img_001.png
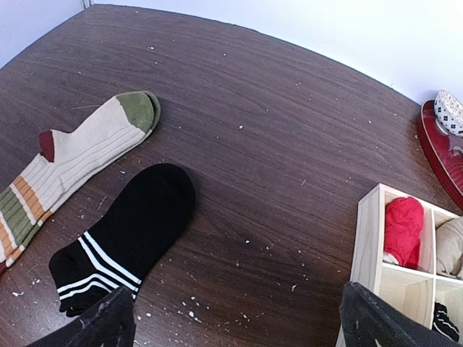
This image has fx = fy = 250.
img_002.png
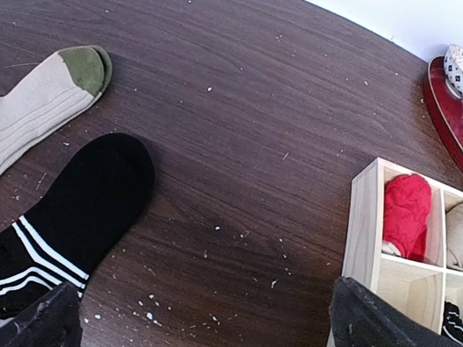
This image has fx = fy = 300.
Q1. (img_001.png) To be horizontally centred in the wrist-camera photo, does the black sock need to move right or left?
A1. Right.

